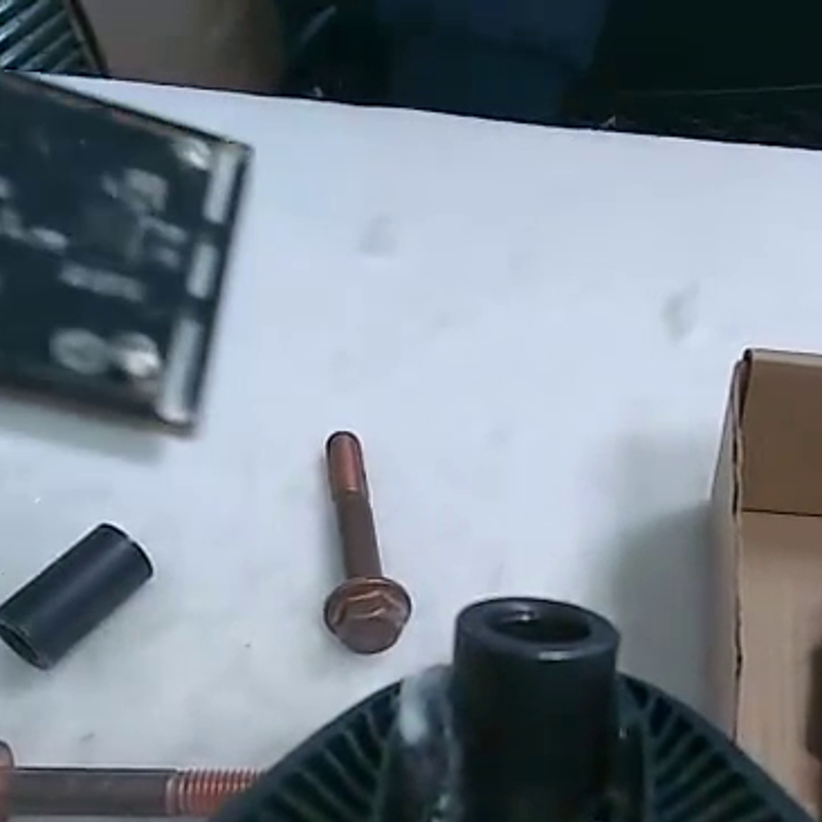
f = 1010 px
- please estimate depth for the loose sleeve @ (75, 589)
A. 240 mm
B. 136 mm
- A
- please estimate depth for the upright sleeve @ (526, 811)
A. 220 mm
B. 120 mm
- B
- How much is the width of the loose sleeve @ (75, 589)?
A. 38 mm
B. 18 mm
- B
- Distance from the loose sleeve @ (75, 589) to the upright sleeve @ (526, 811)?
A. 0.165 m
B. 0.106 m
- A
